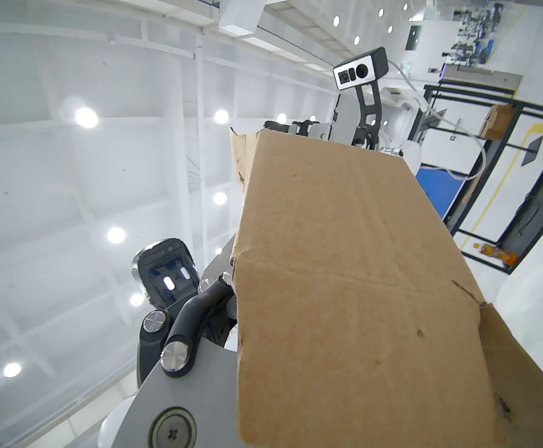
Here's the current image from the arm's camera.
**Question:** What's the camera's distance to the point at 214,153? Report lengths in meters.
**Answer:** approximately 4.21m

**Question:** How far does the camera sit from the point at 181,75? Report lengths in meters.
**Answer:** approximately 3.49m

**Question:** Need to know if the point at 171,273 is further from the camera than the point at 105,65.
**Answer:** no

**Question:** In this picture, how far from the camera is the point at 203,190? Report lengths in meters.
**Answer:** approximately 4.23m

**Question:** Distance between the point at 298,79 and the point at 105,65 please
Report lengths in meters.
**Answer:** approximately 3.89m

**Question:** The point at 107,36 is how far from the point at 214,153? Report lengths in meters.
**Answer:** approximately 2.34m

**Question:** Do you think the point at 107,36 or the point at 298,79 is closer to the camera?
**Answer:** the point at 107,36

